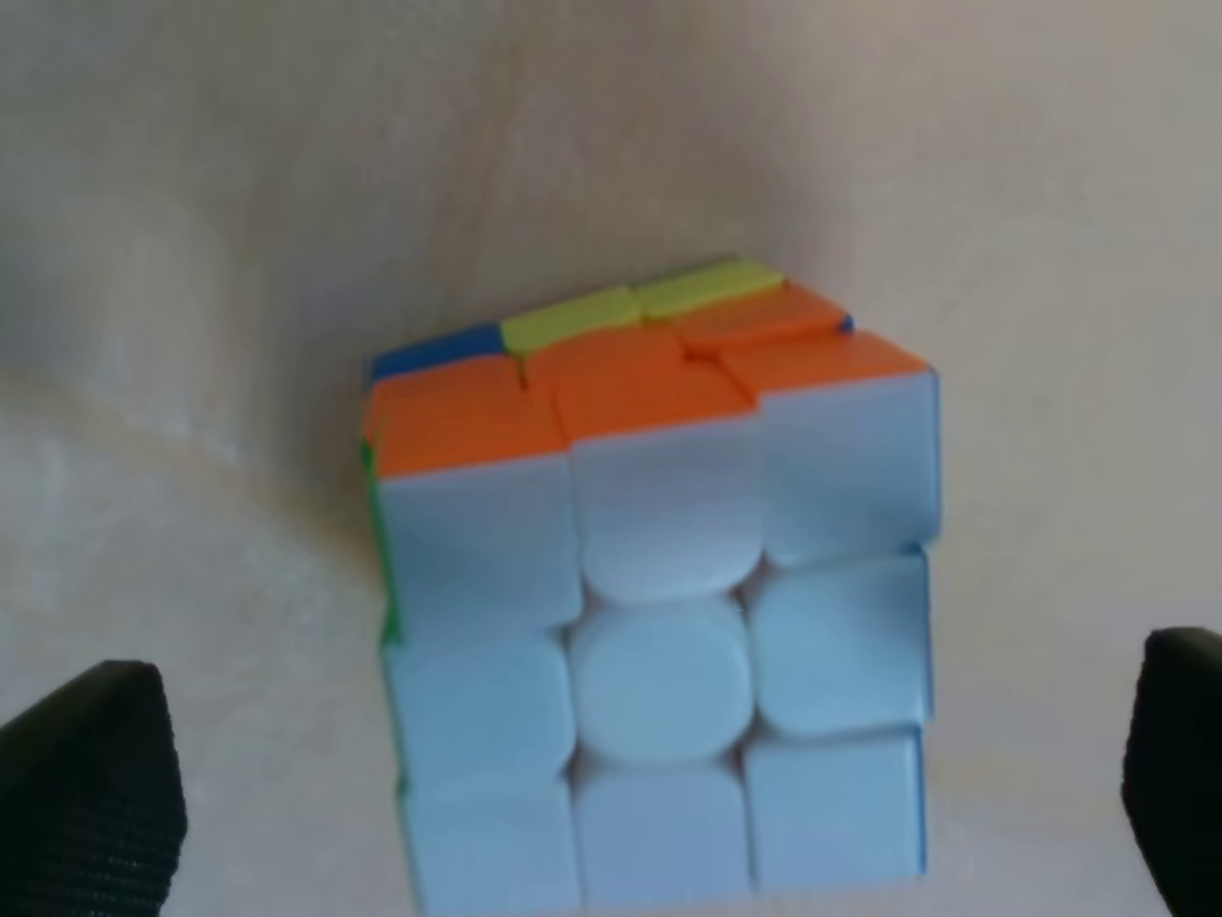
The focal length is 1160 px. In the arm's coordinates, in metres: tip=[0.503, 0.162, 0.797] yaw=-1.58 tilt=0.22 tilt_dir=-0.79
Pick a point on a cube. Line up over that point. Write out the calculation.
Cube: pixel (659, 633)
Where the gripper would land: (652, 731)
Error right in the image ≈ 0.000 m
Error up in the image ≈ 0.014 m
Image right, in the arm's axes = (cos(yaw), sin(yaw)) = (cos(-1.58), sin(-1.58)) = (-0.009, -1.000)
Image up, in the arm's axes = (-sin(yaw), cos(yaw)) = (1.000, -0.009)
Move = error right × image right + error up × image up = 0.000 × (-0.009, -1.000) + 0.014 × (1.000, -0.009) = (0.014, 0.000) m
Goal = tip + move = (0.503, 0.162) + (0.014, 0.000) = (0.517, 0.162) m
Length of the move = √(0.014² + 0.000²) = 0.014 m
Already lined up (within 0.02 m)? 0.014 < 0.02, so yes
